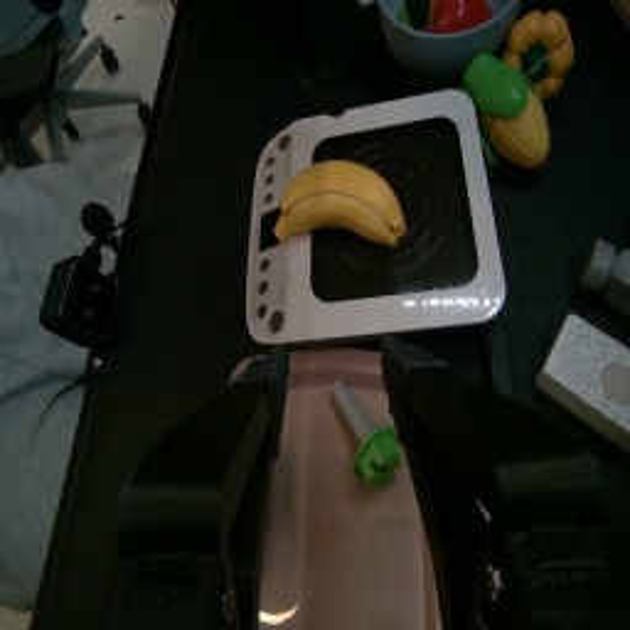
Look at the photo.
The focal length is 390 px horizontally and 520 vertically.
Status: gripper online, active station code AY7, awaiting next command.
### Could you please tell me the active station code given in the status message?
The active station code is AY7.

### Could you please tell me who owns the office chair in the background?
Sorry, the photo can't show that.

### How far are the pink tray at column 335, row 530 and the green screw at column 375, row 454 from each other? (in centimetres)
I'd say 5.0 cm.

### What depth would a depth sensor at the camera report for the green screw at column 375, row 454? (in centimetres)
Around 23.4 cm.

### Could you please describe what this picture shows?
A gripper's two dark jaws reach over a dark table holding several items, including toy-like food, a white-framed panel with buttons, and a pinkish surface with a bolt-like object on it.

